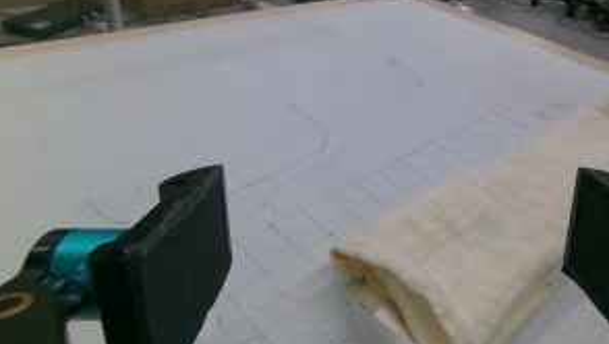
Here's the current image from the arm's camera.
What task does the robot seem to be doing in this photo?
It seems to be handling or folding a piece of fabric on a table.

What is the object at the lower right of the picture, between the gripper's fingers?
It is a folded cream-coloured cloth.

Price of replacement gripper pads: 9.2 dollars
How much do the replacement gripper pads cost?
The replacement gripper pads cost 9.2 dollars.

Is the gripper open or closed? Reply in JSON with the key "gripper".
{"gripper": "open"}

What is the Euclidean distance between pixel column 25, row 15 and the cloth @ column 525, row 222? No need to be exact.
243cm

